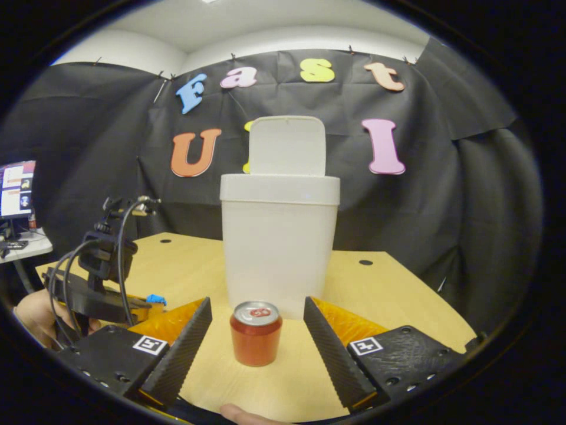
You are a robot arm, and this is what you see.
**Question:** Who is nearer to the camera, the spot at pixel (358, 248) or the spot at pixel (368, 312)?
**Answer:** The spot at pixel (368, 312)

**Question:** I want to know how far the spot at pixel (150, 232) is from the camera. (in meters)
**Answer:** Around 0.941 m

**Question:** The spot at pixel (321, 291) is less than 0.2 m from camera, true?
**Answer:** No

**Question:** camera to the spot at pixel (270, 343) distance pls
(in meters)
**Answer:** Around 0.182 m

**Question:** What is the distance between the camera and the spot at pixel (378, 186), in meters?
**Answer:** Around 0.733 m

